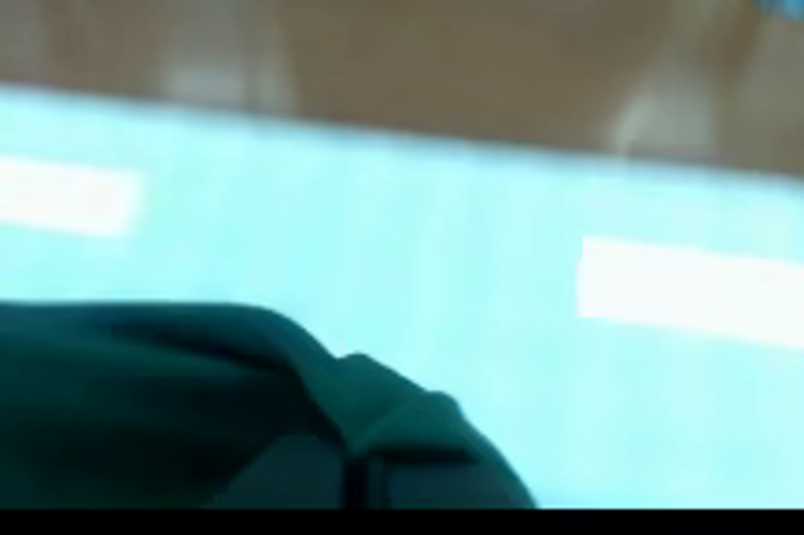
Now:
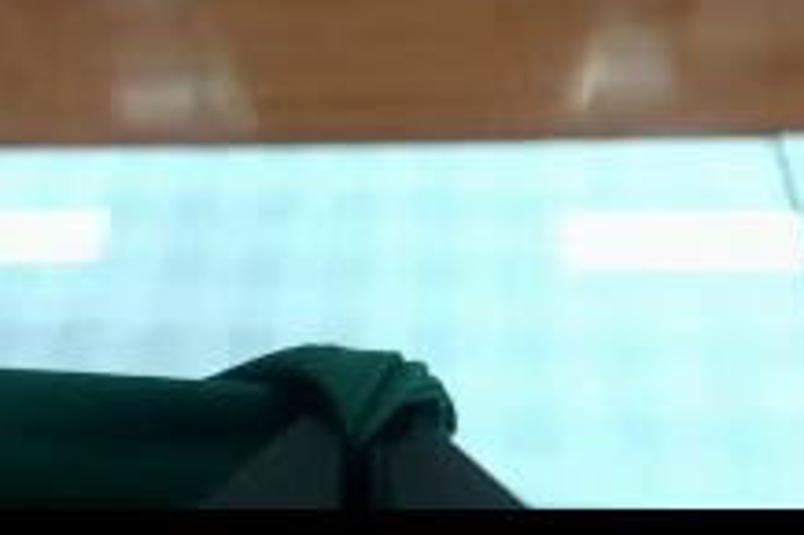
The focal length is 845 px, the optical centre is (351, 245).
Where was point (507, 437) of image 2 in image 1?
[527, 418]
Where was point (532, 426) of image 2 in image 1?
[553, 411]
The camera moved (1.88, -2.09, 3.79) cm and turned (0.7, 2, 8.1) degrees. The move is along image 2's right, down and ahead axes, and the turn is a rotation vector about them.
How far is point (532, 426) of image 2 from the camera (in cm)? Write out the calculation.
Match in image 1: (553, 411)
Lens distortion: small
Corrected for the turn = (553, 411) rotated by (-0.7, -2, -8.1) degrees = (544, 392)
Shift in y = 392 - 426 = -34 px
Pixels from centre = 392 - 245 = 147 px
Depth = (focal length × move down - pixels from centre × move ahead) / shift = (845 × (-2.09) - 147 × 3.79) / (-34) = (-1766.05 - 557.13) / (-34) = -2323.18 / (-34) = 68.3 cm
